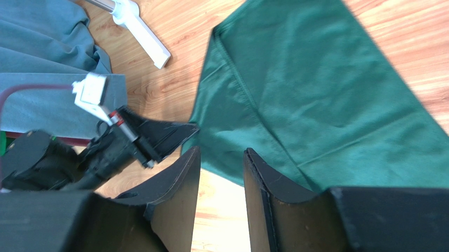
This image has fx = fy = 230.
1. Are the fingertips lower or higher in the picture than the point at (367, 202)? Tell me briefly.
The fingertips are higher in the picture.
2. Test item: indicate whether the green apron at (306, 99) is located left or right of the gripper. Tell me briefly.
I'd say right.
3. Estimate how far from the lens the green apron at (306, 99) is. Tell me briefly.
It's 295mm away.
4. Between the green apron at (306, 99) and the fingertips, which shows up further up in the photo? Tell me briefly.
The green apron at (306, 99) is further up in the photo.
